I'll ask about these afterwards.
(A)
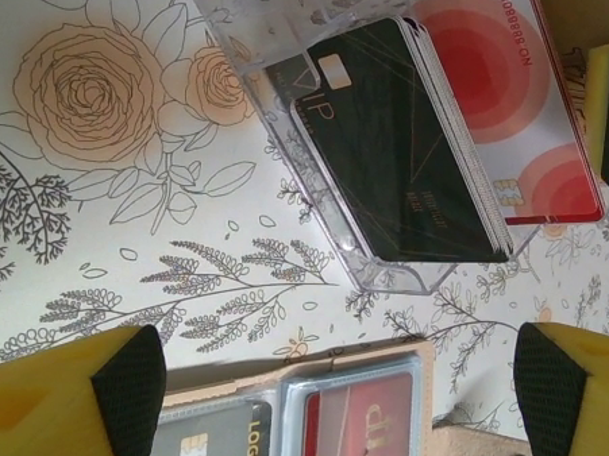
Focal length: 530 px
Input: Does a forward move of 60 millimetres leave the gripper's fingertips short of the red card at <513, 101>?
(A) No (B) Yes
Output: B
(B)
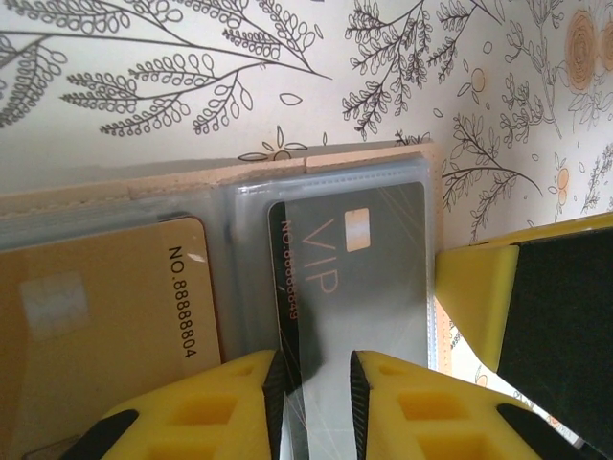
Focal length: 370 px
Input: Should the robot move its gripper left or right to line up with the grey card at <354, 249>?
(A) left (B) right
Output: B
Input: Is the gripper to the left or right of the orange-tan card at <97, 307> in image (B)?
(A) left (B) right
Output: B
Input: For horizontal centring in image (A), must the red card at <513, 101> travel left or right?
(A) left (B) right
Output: A
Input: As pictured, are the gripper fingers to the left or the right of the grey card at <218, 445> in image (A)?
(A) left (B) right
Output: B
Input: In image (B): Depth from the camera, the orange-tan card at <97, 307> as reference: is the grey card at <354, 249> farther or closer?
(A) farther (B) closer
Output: A
